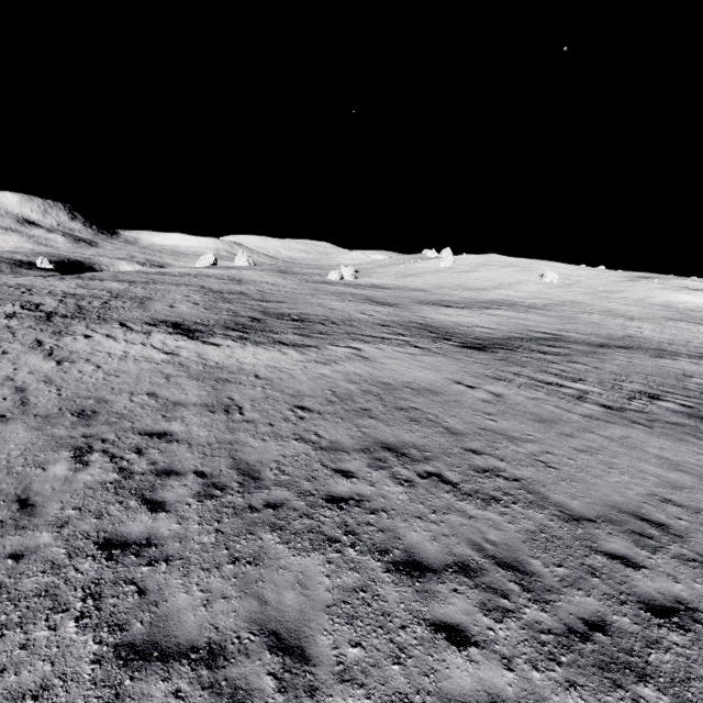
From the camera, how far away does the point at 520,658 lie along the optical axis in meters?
4.84

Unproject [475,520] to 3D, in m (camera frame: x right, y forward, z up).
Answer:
(2.63, 7.49, -3.59)

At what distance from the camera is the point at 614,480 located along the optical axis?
9500 mm

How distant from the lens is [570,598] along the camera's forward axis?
5.84 meters

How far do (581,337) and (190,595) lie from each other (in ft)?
124

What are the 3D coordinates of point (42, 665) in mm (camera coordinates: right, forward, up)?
(-3773, 4289, -3827)

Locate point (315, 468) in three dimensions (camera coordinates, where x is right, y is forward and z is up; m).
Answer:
(-0.90, 8.83, -2.94)

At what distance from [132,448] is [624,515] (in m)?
12.0

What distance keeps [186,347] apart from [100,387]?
617cm

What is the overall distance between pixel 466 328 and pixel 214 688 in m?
31.9

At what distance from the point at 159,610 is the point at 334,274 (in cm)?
7358

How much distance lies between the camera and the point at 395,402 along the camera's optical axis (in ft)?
44.6

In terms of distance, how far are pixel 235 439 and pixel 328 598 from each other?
5.42 meters

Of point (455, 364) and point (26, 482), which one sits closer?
point (26, 482)

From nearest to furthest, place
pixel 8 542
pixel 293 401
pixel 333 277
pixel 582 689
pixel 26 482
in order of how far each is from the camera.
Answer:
pixel 582 689
pixel 8 542
pixel 26 482
pixel 293 401
pixel 333 277

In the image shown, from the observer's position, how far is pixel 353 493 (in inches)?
315

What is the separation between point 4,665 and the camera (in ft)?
14.0

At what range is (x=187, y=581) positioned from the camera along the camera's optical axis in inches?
218

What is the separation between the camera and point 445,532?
7066mm

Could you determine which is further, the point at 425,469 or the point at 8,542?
the point at 425,469

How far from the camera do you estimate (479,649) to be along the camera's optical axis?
4910 millimetres

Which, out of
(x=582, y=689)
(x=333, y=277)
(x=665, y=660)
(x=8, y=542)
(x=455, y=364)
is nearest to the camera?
(x=582, y=689)
